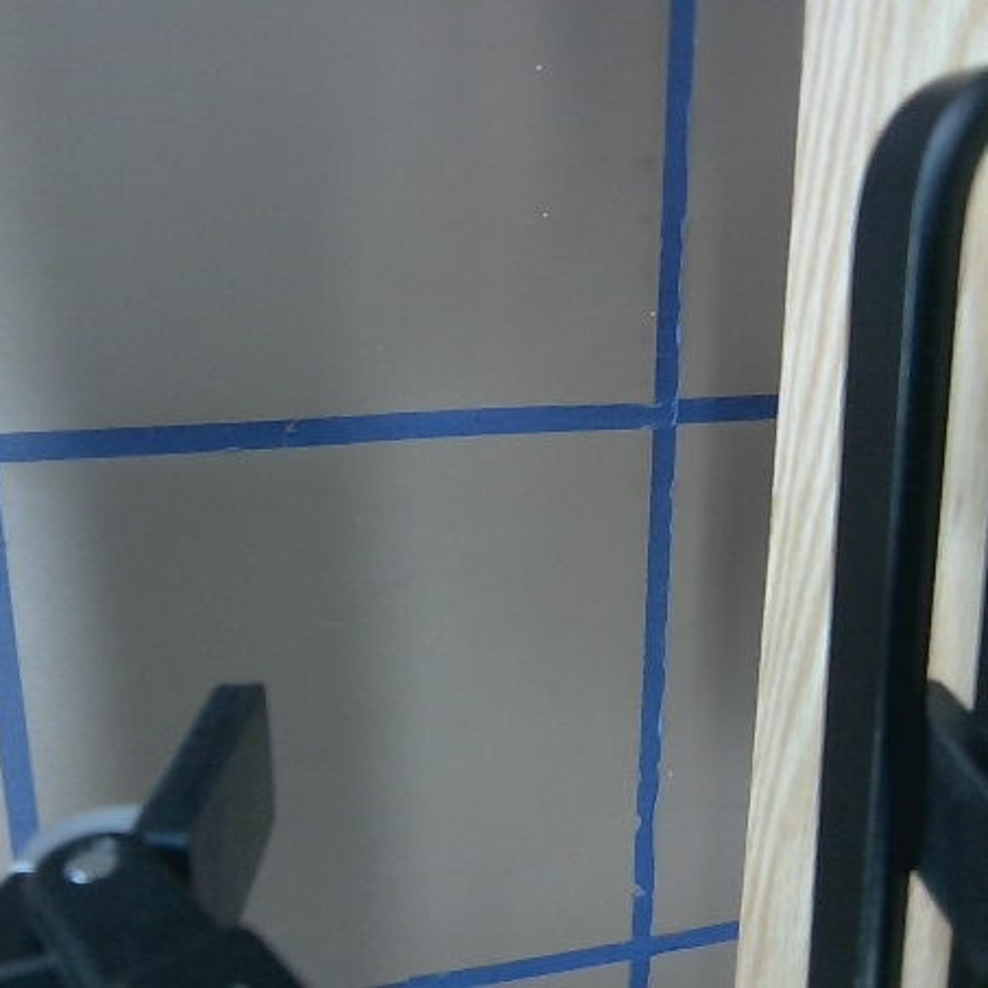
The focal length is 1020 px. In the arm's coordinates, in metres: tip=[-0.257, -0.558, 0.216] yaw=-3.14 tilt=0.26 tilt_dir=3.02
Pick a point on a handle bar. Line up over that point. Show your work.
Handle bar: at (875, 487)
Spot straight below the gripper: (390, 437)
Error right in the image: about 0.028 m
Error up in the image: about 0.042 m, ignoring height (the point only appears below the landing spot because of the viewpoint)
Image right, in the arm's axes = (cos(yaw), sin(yaw)) = (cos(-3.14), sin(-3.14)) = (-1.000, -0.002)
Image up, in the arm's axes = (-sin(yaw), cos(yaw)) = (0.002, -1.000)
Move = error right * image right + error up * image up = 0.028 * (-1.000, -0.002) + 0.042 * (0.002, -1.000) = (-0.028, -0.042) m
Target = tip + move = (-0.257, -0.558) + (-0.028, -0.042) = (-0.285, -0.600) m
Distance to move = sqrt((-0.028)^2 + (-0.042)^2) = 0.050 m
Lined up to begin with (within 0.02 m)? 0.050 >= 0.02, so no
